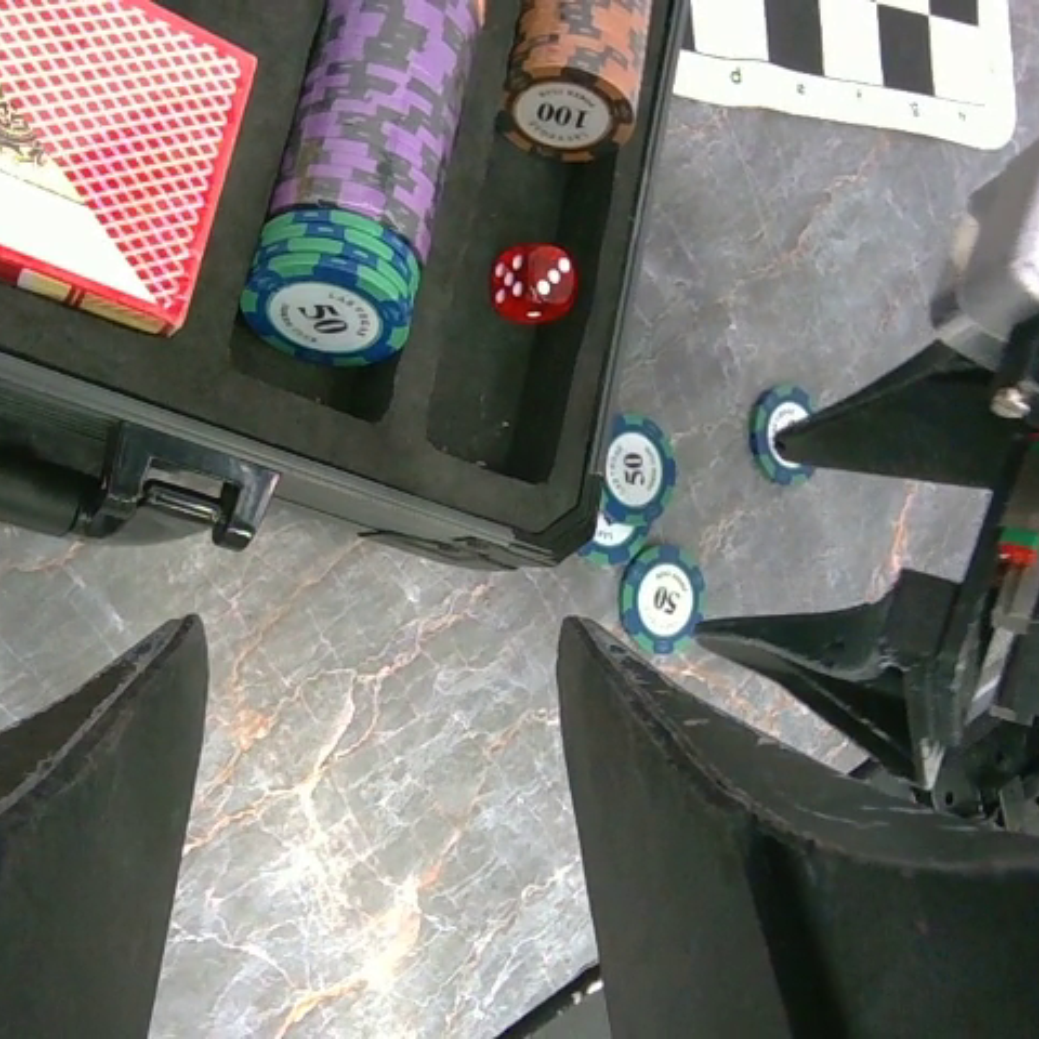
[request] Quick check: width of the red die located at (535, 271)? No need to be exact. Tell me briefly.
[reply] The red die located at (535, 271) is approximately 0.02m in width.
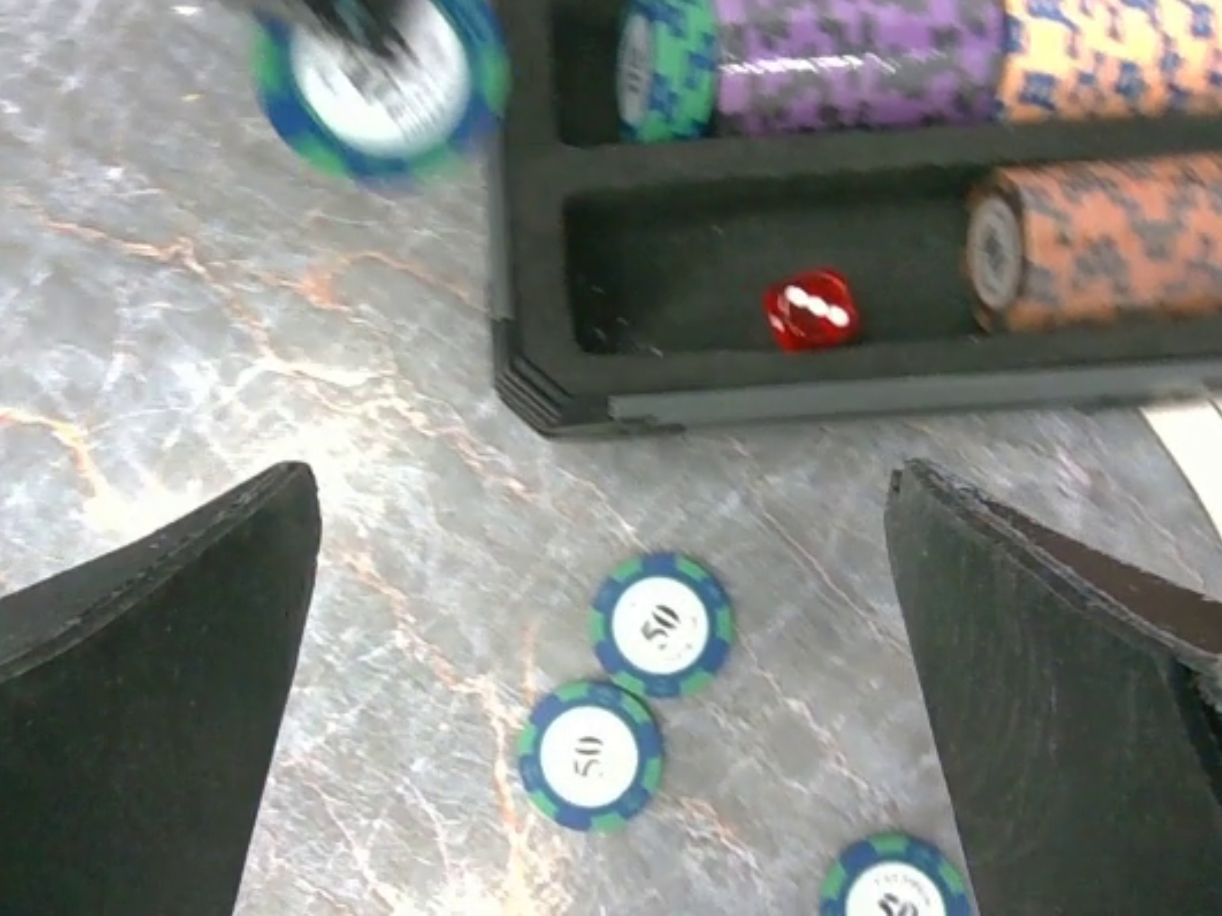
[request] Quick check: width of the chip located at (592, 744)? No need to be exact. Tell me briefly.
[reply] The chip located at (592, 744) is approximately 0.04m in width.
